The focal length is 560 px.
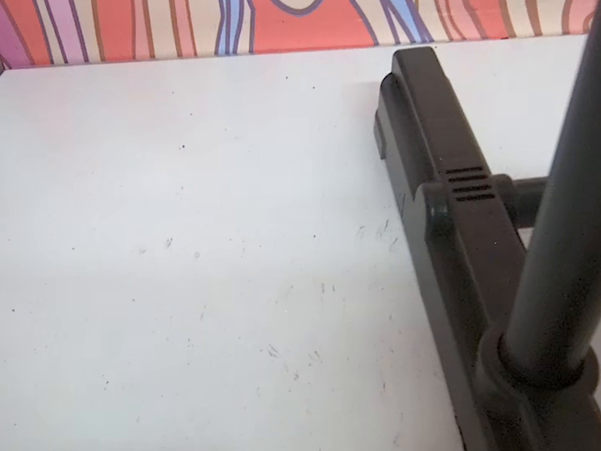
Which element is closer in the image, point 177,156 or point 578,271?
point 578,271

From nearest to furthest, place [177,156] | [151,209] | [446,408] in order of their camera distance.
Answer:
[446,408], [151,209], [177,156]

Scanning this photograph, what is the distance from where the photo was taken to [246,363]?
219 mm

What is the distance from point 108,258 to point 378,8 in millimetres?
271

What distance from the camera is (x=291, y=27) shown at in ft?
1.430

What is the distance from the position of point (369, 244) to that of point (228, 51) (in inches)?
9.54

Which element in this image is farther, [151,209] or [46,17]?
[46,17]

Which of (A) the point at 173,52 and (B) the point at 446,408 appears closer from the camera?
(B) the point at 446,408

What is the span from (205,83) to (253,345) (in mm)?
210

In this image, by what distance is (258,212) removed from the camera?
28.6 cm

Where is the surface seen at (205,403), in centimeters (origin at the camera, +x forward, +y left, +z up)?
(20.6, 3.7, -6.4)

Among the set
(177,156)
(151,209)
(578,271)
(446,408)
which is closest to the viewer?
(578,271)

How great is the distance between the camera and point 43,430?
20.2cm

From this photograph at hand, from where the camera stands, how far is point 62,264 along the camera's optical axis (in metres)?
0.268

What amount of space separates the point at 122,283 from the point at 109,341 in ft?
0.107

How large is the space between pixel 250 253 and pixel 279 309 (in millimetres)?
37

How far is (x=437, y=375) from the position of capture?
21.0 centimetres

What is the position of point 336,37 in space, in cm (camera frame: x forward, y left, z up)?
(44.0, -2.5, 12.9)

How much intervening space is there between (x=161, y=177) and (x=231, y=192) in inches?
1.70

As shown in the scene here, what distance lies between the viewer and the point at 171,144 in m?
0.332

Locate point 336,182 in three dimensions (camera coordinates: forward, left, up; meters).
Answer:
(0.299, -0.018, 0.020)

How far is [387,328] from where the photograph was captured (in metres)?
0.227

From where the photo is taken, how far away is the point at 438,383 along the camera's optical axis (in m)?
0.208
